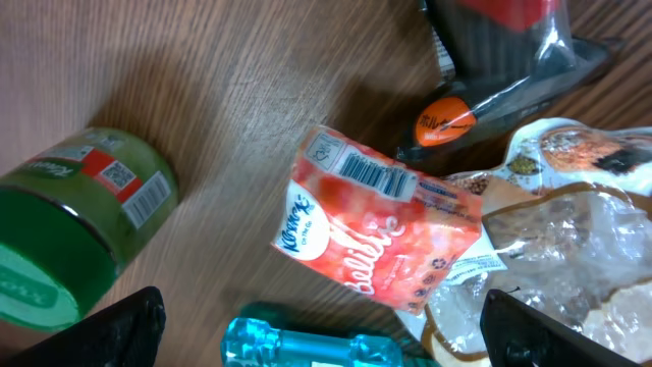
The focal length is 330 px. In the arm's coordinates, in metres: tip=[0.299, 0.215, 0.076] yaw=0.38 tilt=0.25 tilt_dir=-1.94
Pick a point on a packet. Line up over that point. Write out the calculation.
Packet: at (379, 228)
Where the gripper would land: (338, 229)
Error right in the picture ≈ 0.015 m
Error up in the picture ≈ 0.003 m
Picture right, in the arm's axes = (cos(yaw), sin(yaw)) = (cos(0.38), sin(0.38)) = (0.929, 0.371)
Picture up, in the arm's axes = (-sin(yaw), cos(yaw)) = (-0.371, 0.929)
Move = error right × picture right + error up × picture up = 0.015 × (0.929, 0.371) + 0.003 × (-0.371, 0.929) = (0.013, 0.008) m
New position = tip + move = (0.299, 0.215) + (0.013, 0.008) = (0.312, 0.223) m
Distance to move = √(0.013² + 0.008²) = 0.015 m
Lined up to begin with (within 0.02 m)? 0.015 < 0.02, so yes
